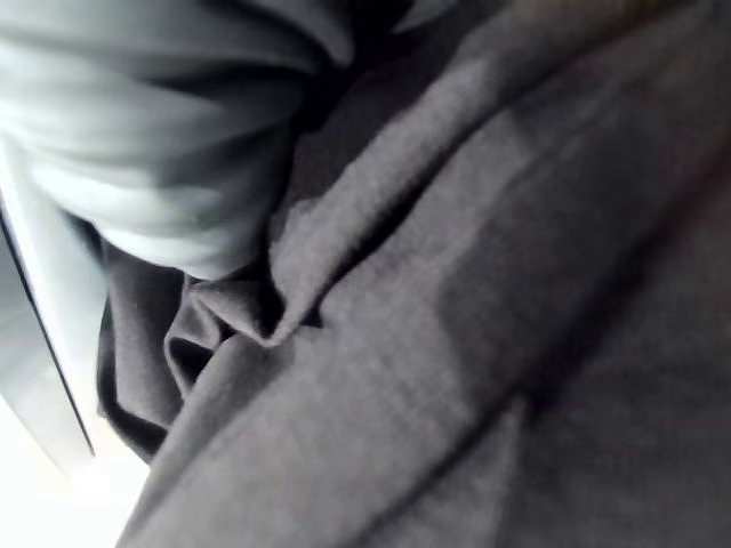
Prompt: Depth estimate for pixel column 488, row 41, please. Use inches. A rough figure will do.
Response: Looks like 3 inches.

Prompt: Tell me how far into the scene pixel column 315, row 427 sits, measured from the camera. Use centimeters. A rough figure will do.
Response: Looks like 7 centimeters.

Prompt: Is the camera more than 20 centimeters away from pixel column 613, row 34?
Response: no

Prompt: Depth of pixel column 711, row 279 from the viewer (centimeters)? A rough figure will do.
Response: 7 centimeters.

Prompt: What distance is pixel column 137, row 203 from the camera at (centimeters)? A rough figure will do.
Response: Close to 6 centimeters.

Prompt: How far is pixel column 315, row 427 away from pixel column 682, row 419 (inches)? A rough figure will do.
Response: About 4 inches apart.

